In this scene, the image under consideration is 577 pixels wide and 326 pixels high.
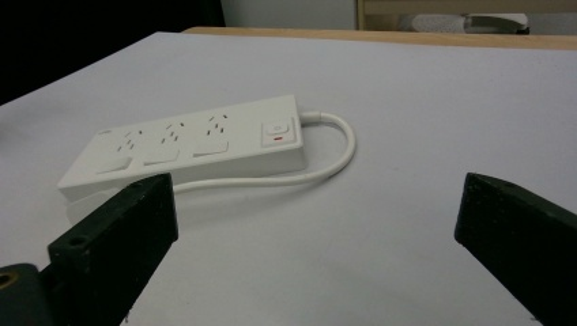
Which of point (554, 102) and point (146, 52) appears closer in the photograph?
point (554, 102)

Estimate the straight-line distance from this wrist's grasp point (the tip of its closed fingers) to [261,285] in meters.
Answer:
0.095

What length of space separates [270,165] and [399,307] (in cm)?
13.6

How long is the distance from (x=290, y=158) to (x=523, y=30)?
1977 millimetres

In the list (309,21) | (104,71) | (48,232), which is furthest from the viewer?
(309,21)

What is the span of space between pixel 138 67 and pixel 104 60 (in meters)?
0.132

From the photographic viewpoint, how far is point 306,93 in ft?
1.122

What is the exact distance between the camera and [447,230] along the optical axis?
18.1cm

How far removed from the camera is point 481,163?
0.217m

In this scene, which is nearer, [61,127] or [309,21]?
[61,127]

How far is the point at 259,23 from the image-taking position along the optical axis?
155.3cm

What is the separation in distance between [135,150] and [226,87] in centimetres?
16.0

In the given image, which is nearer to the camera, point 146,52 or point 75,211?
point 75,211

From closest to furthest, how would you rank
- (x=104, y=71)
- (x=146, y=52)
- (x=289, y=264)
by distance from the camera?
(x=289, y=264), (x=104, y=71), (x=146, y=52)

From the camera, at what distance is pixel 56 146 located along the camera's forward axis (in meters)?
0.353

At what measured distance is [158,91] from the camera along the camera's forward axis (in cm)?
41.9

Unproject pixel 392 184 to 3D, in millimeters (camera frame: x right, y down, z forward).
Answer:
(77, 16, 217)

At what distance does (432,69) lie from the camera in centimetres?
33.3

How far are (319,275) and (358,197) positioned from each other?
0.214ft

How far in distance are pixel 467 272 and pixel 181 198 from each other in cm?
20.6

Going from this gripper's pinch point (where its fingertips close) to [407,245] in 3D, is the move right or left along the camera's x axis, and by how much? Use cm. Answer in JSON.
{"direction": "right", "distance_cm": 6.4}

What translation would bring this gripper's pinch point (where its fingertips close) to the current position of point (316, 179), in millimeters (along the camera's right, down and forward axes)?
(13, 7, 114)

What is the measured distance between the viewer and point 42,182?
0.299m

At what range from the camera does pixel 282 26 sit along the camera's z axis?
5.060ft

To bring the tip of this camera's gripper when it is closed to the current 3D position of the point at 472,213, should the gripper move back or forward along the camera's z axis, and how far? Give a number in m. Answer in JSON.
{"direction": "back", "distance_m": 0.026}

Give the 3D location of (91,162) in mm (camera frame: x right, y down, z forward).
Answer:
(-178, 0, 267)

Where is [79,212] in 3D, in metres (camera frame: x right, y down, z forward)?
(-0.175, 0.042, 0.246)
